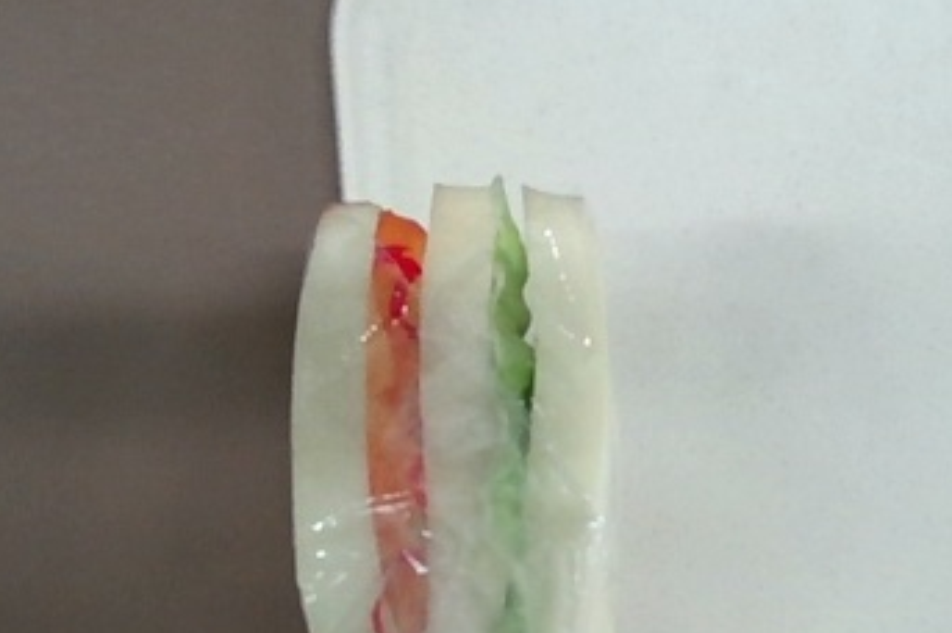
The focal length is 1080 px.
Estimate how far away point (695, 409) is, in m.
0.285
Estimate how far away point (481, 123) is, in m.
0.269
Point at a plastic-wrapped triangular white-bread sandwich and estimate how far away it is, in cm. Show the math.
Pixel: (451, 345)
Opposite edges: (294, 519), (605, 507)
Apparent size = √((605 - 294)² + (519 - 507)²) = 311 px
Actual size ≈ 3.7 cm
Depth = focal length · actual size / apparent size = 1080 · 3.7 / 311 = 12.8 cm
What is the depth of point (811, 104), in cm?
27.2
